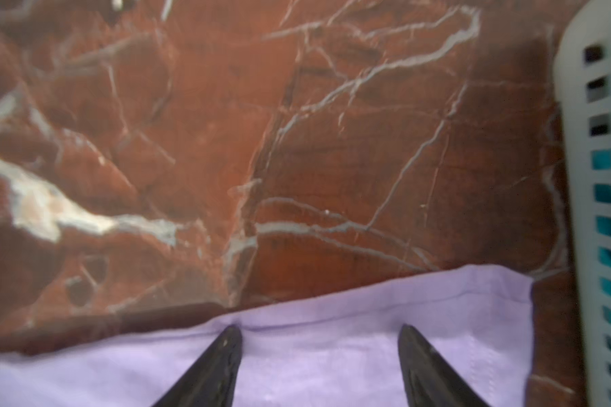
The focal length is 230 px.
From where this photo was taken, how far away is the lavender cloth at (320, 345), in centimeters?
around 9.8 cm

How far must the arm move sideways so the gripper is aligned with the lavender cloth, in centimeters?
0.2 cm right

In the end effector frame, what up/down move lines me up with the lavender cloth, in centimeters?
0.7 cm down

